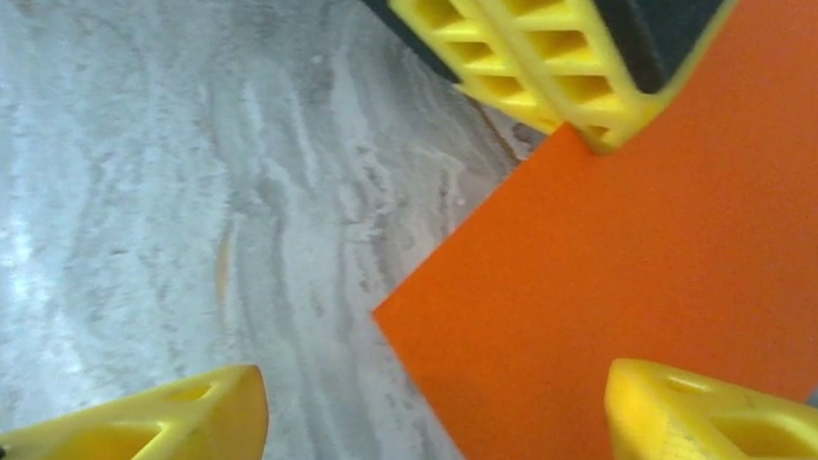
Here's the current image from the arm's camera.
What forward distance along the gripper's axis separates the fingertips from the sheet near (681, 268)?
=> 4.0 cm
By how much, and which way, is the sheet near (681, 268) off to the side of the gripper?
=> 5.9 cm to the right
